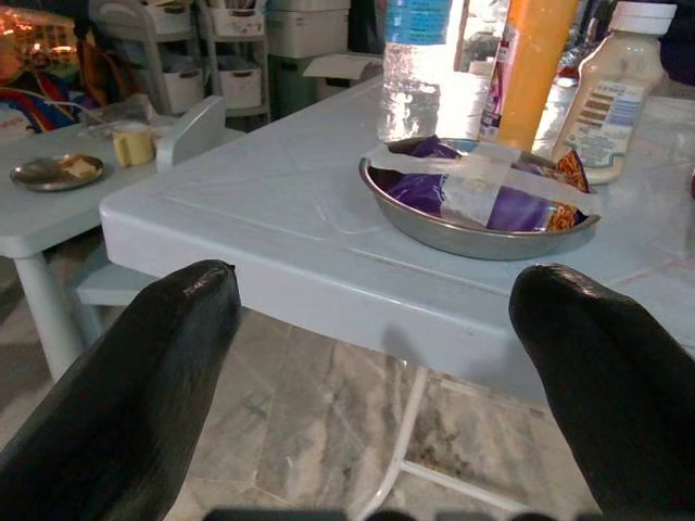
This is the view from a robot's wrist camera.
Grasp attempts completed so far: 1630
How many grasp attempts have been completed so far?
1630 grasp attempts
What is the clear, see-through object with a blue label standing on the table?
A plastic bottle
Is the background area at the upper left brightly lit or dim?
Dim
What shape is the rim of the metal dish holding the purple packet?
Round
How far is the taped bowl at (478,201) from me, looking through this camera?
About 290mm.
